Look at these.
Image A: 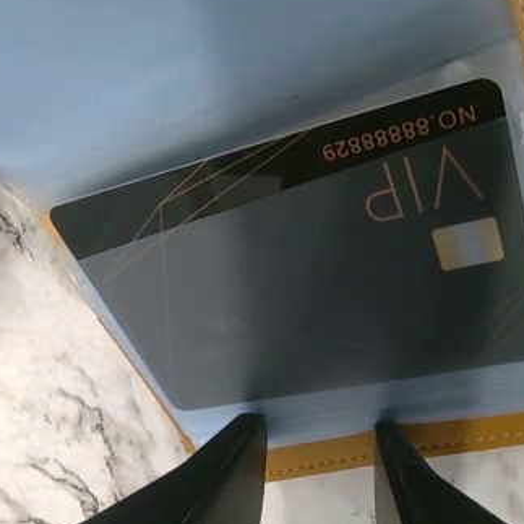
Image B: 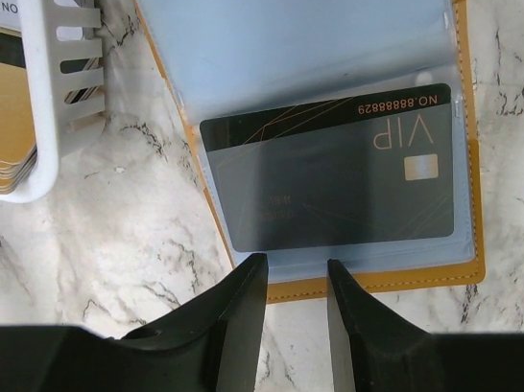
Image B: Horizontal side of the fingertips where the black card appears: right
